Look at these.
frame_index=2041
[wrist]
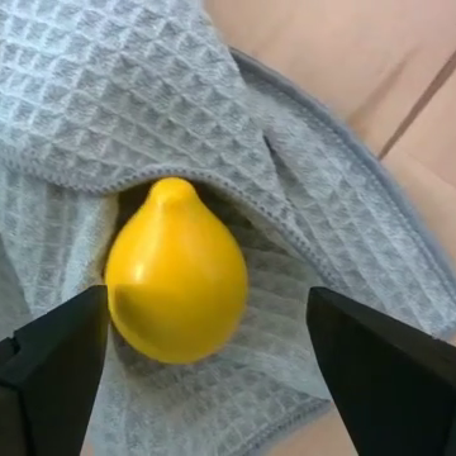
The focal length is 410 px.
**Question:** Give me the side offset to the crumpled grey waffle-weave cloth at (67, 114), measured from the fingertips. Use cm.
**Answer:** 4.0 cm left

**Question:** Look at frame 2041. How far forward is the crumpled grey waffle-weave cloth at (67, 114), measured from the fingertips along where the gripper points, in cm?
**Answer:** approx. 2.4 cm

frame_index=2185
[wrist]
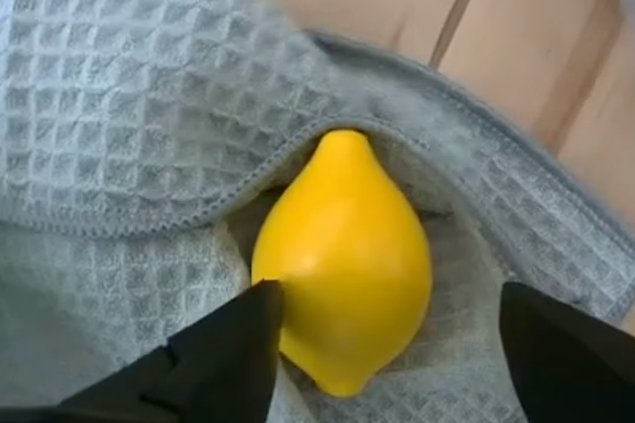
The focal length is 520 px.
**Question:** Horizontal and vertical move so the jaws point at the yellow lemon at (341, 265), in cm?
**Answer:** 1.1 cm left, then 0.4 cm up

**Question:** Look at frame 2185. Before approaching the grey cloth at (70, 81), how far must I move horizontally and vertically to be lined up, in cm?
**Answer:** 7.2 cm left, then 4.4 cm up

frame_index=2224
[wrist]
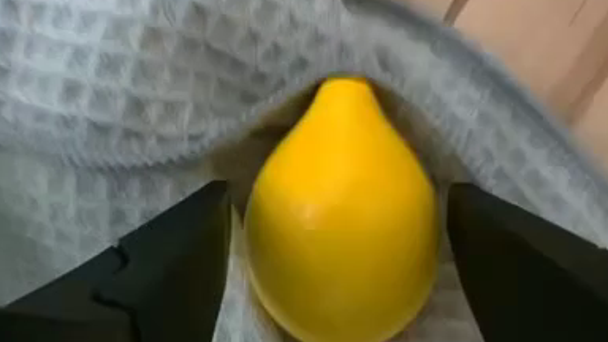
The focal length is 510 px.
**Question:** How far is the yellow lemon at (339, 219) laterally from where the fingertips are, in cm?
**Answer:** 0.1 cm left

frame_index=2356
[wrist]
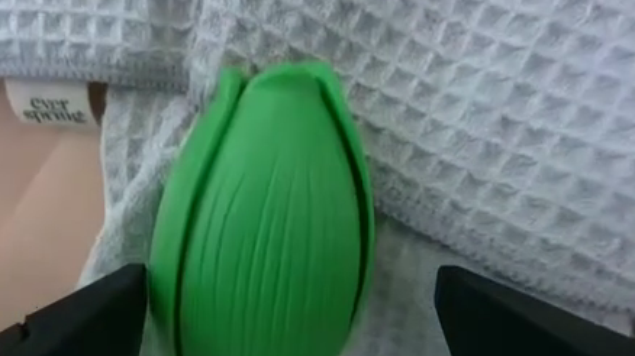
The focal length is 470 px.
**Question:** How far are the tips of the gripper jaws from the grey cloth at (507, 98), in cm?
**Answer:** approx. 6.4 cm

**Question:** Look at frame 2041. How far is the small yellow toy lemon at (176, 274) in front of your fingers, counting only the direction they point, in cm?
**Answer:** approx. 1.0 cm

